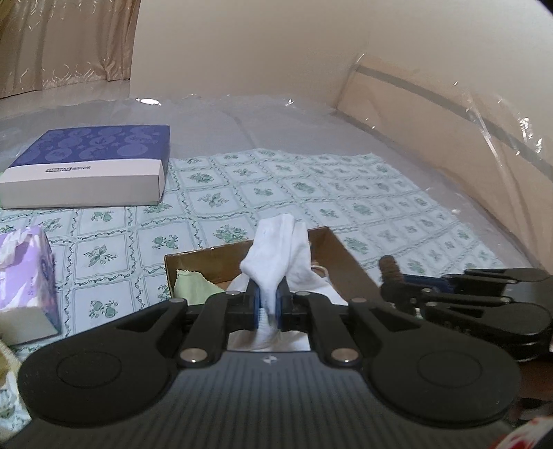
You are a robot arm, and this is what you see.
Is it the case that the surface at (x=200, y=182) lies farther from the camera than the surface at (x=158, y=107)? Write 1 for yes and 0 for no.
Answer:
0
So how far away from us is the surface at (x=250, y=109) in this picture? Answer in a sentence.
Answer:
The z-distance from the camera to the surface at (x=250, y=109) is 98.1 cm.
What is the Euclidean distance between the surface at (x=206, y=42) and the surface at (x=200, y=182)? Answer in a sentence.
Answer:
The straight-line distance between the surface at (x=206, y=42) and the surface at (x=200, y=182) is 89.6 cm.
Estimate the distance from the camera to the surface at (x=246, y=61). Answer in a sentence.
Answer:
Seen from the camera, the surface at (x=246, y=61) lies at a depth of 110.5 cm.
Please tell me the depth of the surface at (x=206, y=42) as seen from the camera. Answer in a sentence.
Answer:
The surface at (x=206, y=42) appears at a camera distance of 95.9 cm.
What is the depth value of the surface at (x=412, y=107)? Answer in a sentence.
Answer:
In camera coordinates, the surface at (x=412, y=107) has a depth of 105.4 cm.
